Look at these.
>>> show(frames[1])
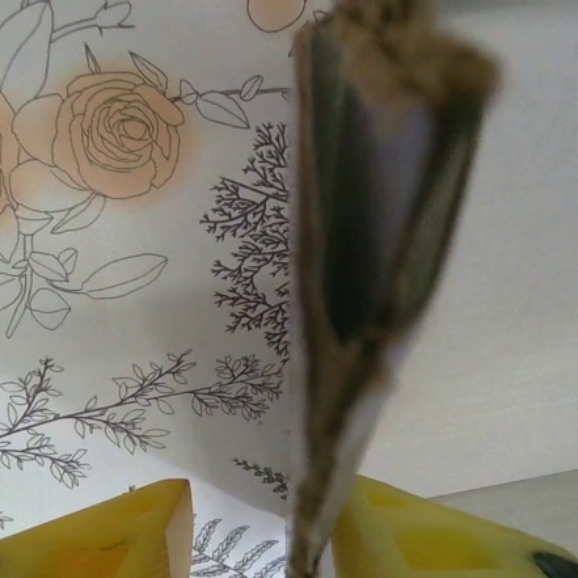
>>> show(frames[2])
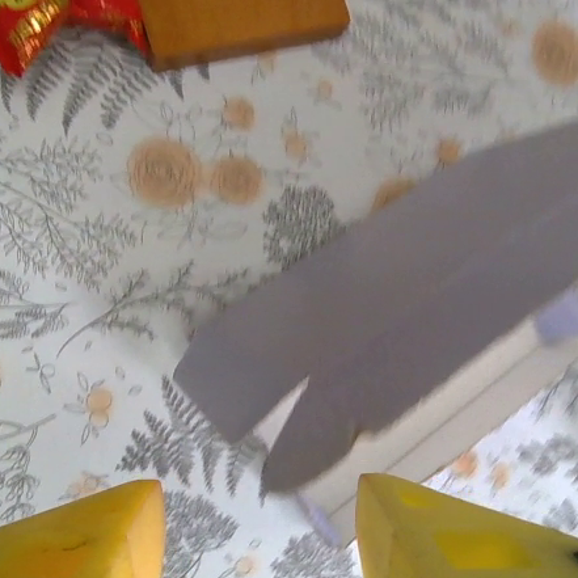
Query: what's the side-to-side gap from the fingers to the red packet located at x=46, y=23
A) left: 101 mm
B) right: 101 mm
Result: A)
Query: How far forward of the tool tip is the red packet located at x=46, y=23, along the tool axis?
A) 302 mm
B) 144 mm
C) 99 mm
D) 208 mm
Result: D)
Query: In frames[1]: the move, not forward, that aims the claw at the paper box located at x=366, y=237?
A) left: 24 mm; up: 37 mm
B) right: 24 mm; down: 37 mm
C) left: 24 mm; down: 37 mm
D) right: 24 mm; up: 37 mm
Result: D)
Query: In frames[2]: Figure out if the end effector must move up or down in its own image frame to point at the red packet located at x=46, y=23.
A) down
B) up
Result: B)
